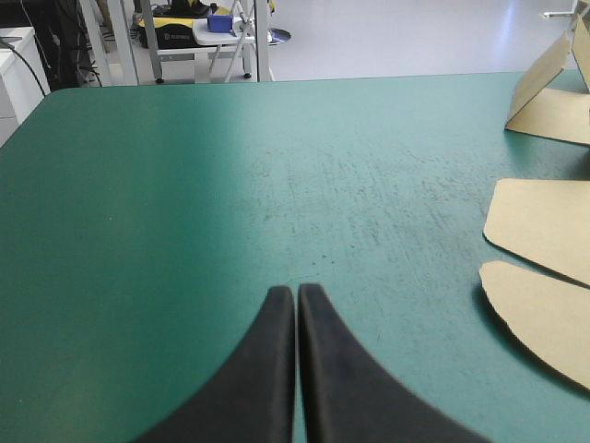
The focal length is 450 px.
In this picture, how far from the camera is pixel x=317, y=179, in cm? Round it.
52 centimetres
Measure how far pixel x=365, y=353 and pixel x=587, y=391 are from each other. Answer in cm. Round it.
30 centimetres
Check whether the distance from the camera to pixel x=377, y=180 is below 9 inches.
nope
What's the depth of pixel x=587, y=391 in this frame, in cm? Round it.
30 centimetres
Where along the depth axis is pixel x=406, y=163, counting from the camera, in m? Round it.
0.54 metres
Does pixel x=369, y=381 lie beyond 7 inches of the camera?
nope
